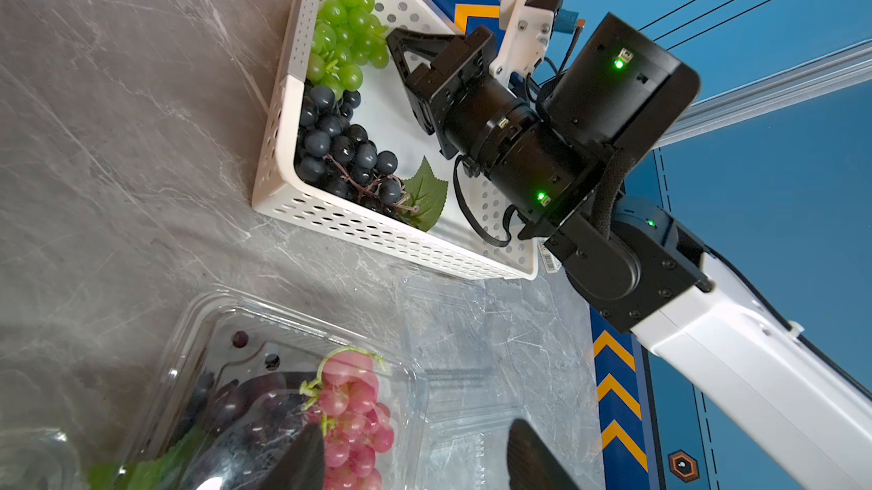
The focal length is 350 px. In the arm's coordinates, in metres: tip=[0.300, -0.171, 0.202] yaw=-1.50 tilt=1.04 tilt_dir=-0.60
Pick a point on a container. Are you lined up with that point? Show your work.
Container: pixel (222, 417)
Spot straight below the gripper: (252, 399)
Offset right in the picture ≈ -0.011 m
Offset up in the picture ≈ -0.006 m
Picture right, in the arm's axes = (cos(yaw), sin(yaw)) = (cos(-1.50), sin(-1.50)) = (0.071, -0.997)
Picture up, in the arm's axes = (-sin(yaw), cos(yaw)) = (0.997, 0.071)
Move = offset right × picture right + offset up × picture up = -0.011 × (0.071, -0.997) + (-0.006) × (0.997, 0.071) = (-0.007, 0.011) m
Target = tip + move = (0.300, -0.171) + (-0.007, 0.011) = (0.293, -0.160) m
Length of the move = √((-0.007)² + 0.011²) = 0.013 m
Lined up (within 0.02 m)? 0.013 < 0.02, so yes
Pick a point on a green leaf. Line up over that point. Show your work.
Green leaf: pixel (425, 188)
Spot straight below the gripper: (252, 399)
Offset right in the picture ≈ 0.148 m
Offset up in the picture ≈ 0.161 m
Picture right, in the arm's axes = (cos(yaw), sin(yaw)) = (cos(-1.50), sin(-1.50)) = (0.071, -0.997)
Picture up, in the arm's axes = (-sin(yaw), cos(yaw)) = (0.997, 0.071)
Move = offset right × picture right + offset up × picture up = 0.148 × (0.071, -0.997) + 0.161 × (0.997, 0.071) = (0.171, -0.136) m
Target = tip + move = (0.300, -0.171) + (0.171, -0.136) = (0.471, -0.307) m
Length of the move = √(0.171² + (-0.136)²) = 0.218 m
Already lined up (within 0.02 m)? 0.218 ≥ 0.02, so no
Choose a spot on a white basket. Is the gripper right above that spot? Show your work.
White basket: pixel (448, 247)
Spot straight below the gripper: (252, 399)
Offset right in the picture ≈ 0.136 m
Offset up in the picture ≈ 0.097 m
Picture right, in the arm's axes = (cos(yaw), sin(yaw)) = (cos(-1.50), sin(-1.50)) = (0.071, -0.997)
Picture up, in the arm's axes = (-sin(yaw), cos(yaw)) = (0.997, 0.071)
Move = offset right × picture right + offset up × picture up = 0.136 × (0.071, -0.997) + 0.097 × (0.997, 0.071) = (0.106, -0.129) m
Target = tip + move = (0.300, -0.171) + (0.106, -0.129) = (0.406, -0.300) m
Length of the move = √(0.106² + (-0.129)²) = 0.167 m
Lined up (within 0.02 m)? 0.167 ≥ 0.02, so no
